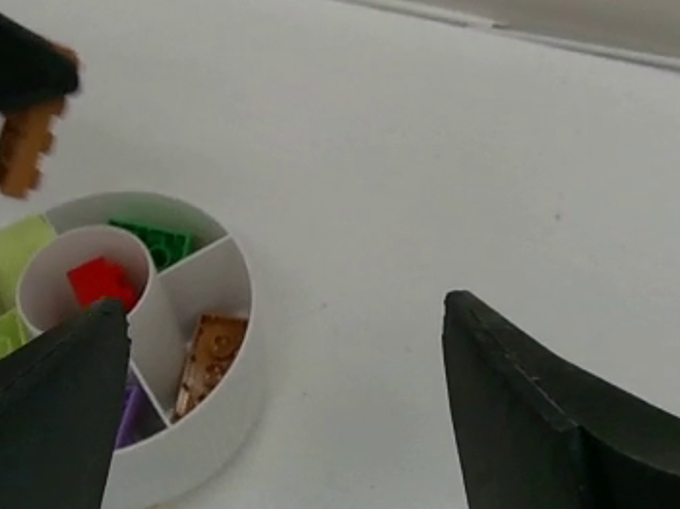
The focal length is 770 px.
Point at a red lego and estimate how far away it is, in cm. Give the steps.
Location: (99, 279)
Opposite edges: (78, 302), (126, 277)
Size in pixels = √((126 − 78)² + (302 − 277)²) = 54 px
Real size ≈ 2.4 cm
Depth = focal length × real size / size in pixels = 770 × 2.4 / 54 = 34.2 cm
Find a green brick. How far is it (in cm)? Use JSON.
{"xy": [167, 244], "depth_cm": 40.9}
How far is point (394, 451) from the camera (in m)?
0.41
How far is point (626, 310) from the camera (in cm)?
45.3
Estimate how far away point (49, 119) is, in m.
0.29
